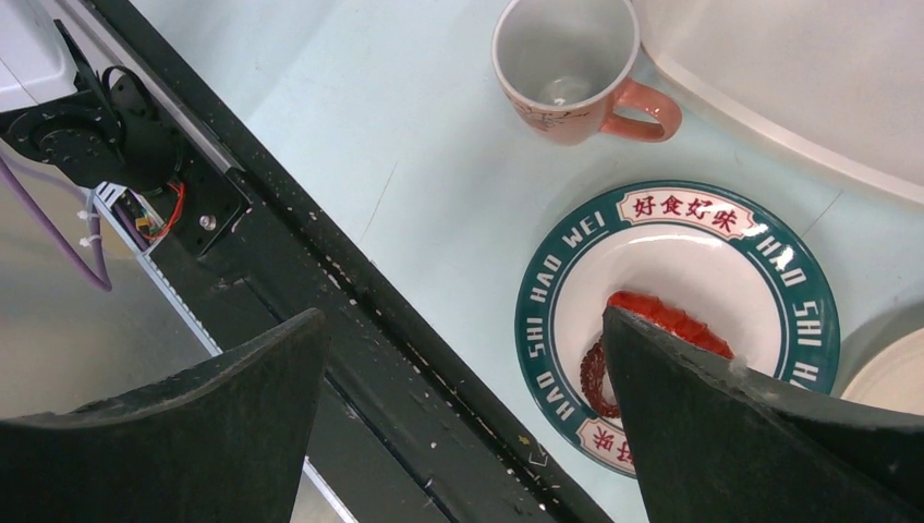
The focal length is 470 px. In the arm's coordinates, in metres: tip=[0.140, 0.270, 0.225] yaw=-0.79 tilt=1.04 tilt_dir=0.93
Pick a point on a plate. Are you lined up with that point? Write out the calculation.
Plate: pixel (675, 240)
Going straight down, the gripper lands at: (535, 323)
Offset right in the picture ≈ 0.097 m
Offset up in the picture ≈ 0.057 m
Picture right, in the arm's axes = (cos(yaw), sin(yaw)) = (cos(-0.79), sin(-0.79)) = (0.704, -0.710)
Picture up, in the arm's axes = (-sin(yaw), cos(yaw)) = (0.710, 0.704)
Move = offset right × picture right + offset up × picture up = 0.097 × (0.704, -0.710) + 0.057 × (0.710, 0.704) = (0.109, -0.029) m
Target = tip + move = (0.140, 0.270) + (0.109, -0.029) = (0.249, 0.241) m
Distance to move = √(0.109² + (-0.029)²) = 0.113 m
Lined up (within 0.02 m)? 0.113 ≥ 0.02, so no
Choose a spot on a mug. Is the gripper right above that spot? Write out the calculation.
Mug: pixel (566, 44)
Going straight down, the gripper lands at: (535, 323)
Offset right in the picture ≈ 0.030 m
Offset up in the picture ≈ 0.186 m
Picture right, in the arm's axes = (cos(yaw), sin(yaw)) = (cos(-0.79), sin(-0.79)) = (0.704, -0.710)
Picture up, in the arm's axes = (-sin(yaw), cos(yaw)) = (0.710, 0.704)
Move = offset right × picture right + offset up × picture up = 0.030 × (0.704, -0.710) + 0.186 × (0.710, 0.704) = (0.153, 0.110) m
Target = tip + move = (0.140, 0.270) + (0.153, 0.110) = (0.293, 0.380) m
Distance to move = √(0.153² + 0.110²) = 0.188 m
Lined up (within 0.02 m)? 0.188 ≥ 0.02, so no
